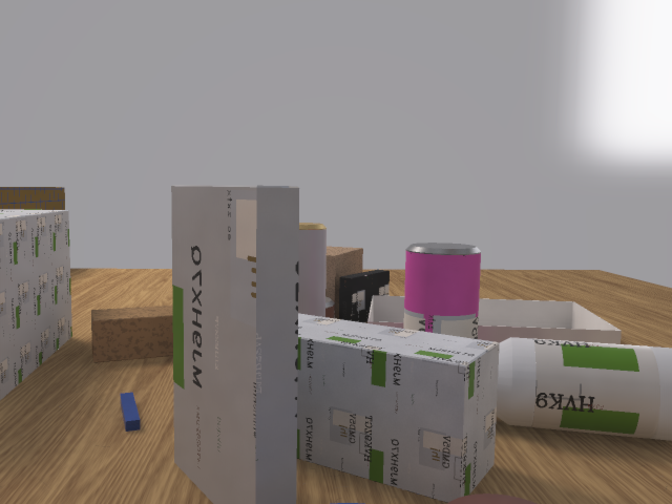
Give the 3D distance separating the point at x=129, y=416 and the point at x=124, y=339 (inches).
7.0 in
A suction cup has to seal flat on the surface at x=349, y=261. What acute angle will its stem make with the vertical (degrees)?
90°
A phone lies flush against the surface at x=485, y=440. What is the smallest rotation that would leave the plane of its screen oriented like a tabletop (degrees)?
90°
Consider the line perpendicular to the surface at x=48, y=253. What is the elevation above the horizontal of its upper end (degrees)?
0°
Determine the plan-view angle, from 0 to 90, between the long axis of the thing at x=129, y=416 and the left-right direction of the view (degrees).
67°
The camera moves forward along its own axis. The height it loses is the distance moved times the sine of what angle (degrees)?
6°
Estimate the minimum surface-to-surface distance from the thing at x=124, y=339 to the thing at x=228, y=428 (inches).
9.6 in
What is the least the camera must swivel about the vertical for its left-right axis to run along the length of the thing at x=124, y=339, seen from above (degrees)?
23°
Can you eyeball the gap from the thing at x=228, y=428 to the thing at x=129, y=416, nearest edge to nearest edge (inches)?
2.5 in
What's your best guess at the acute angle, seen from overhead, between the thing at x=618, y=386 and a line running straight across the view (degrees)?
13°
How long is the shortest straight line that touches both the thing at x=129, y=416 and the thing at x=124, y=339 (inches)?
4.8 in
